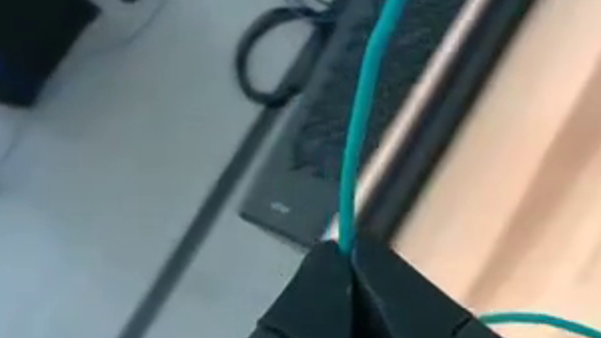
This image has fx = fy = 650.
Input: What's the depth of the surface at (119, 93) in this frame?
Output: The surface at (119, 93) is at a depth of 202 centimetres.
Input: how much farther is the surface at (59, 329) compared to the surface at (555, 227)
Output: Measured from the camera, the surface at (59, 329) sits behind the surface at (555, 227) by 137 centimetres.
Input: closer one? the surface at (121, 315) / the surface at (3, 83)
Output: The surface at (121, 315) and the surface at (3, 83) differ in depth, and the closer of them is the surface at (121, 315).
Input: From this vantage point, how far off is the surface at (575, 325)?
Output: The surface at (575, 325) lies at roughly 29 centimetres from the camera.
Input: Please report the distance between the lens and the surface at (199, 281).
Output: From where the picture was taken, the surface at (199, 281) is about 150 centimetres away.
